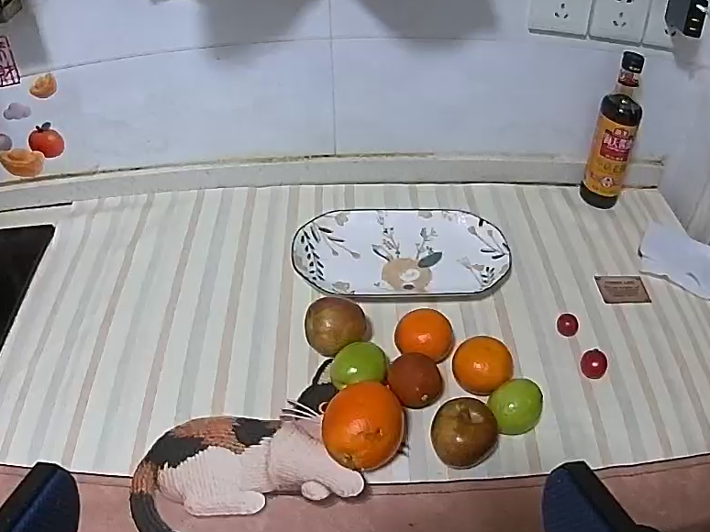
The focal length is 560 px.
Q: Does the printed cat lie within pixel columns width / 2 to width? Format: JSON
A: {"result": "no"}
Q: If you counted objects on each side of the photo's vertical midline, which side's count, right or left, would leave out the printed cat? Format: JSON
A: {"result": "right"}
